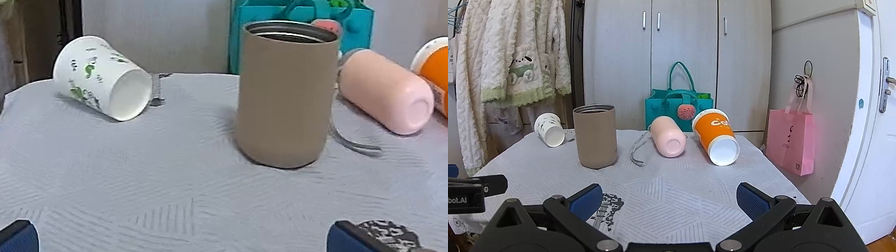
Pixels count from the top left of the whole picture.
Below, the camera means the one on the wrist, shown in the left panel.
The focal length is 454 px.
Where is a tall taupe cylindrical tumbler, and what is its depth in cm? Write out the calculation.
Location: (286, 94)
Edges: (238, 90), (333, 99)
Size in pixels = √((333 − 238)² + (99 − 90)²) = 95 px
Actual size ≈ 7.3 cm
Distance = focal length × actual size ÷ size in pixels = 454 × 7.3 ÷ 95 = 34.9 cm
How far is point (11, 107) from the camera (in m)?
0.446
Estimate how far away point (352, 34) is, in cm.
87.5
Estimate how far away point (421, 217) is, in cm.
27.9
